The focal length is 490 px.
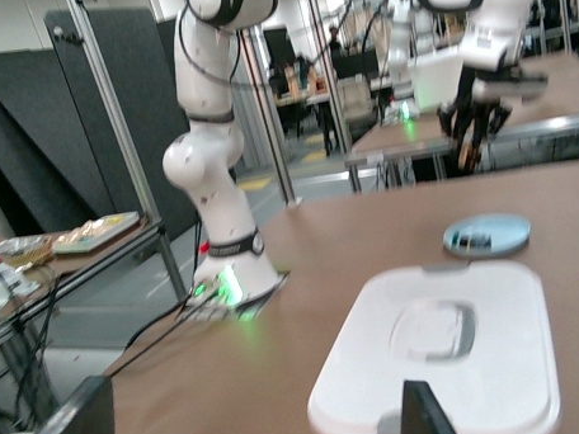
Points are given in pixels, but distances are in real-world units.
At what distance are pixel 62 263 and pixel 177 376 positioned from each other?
3.486 ft

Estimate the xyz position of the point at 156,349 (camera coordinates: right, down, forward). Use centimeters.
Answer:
(-27.5, 27.5, 102.4)

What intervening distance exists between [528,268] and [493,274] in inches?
14.51

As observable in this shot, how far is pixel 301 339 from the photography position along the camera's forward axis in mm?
911

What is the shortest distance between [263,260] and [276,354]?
0.927ft

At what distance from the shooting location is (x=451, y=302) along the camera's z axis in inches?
23.09

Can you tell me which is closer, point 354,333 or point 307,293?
point 354,333

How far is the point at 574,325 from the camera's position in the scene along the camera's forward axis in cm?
74.1

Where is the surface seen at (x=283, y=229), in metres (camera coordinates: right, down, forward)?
(-0.017, 0.038, 1.541)

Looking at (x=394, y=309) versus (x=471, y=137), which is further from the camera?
(x=471, y=137)

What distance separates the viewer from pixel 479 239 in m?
1.08

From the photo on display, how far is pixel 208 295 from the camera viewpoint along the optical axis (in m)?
1.12

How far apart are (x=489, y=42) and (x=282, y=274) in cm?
69.3

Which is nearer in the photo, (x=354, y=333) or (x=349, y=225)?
(x=354, y=333)

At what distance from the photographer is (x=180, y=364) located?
937 millimetres

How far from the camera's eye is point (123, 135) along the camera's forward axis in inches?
74.01

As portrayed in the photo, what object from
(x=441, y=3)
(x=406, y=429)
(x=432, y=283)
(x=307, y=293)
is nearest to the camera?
(x=406, y=429)

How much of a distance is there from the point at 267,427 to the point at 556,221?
791mm

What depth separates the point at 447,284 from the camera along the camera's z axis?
2.066ft

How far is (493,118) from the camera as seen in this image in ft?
2.85

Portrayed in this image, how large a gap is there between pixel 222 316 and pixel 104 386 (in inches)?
37.58

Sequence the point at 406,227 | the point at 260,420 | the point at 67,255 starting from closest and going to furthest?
the point at 260,420 → the point at 406,227 → the point at 67,255

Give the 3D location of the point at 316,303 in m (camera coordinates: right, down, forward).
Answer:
(0.057, 0.181, 1.025)
